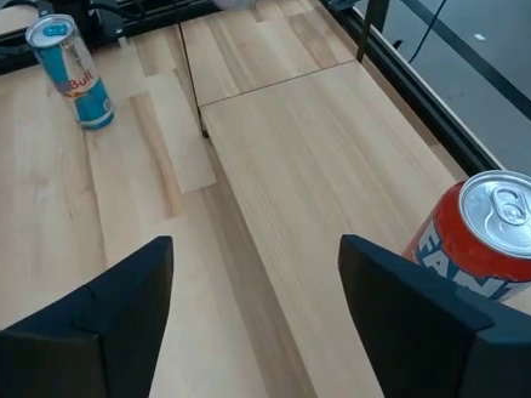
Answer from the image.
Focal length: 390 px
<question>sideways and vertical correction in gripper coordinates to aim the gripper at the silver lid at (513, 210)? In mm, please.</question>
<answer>146 right and 33 down</answer>
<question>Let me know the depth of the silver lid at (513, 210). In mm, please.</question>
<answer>212</answer>
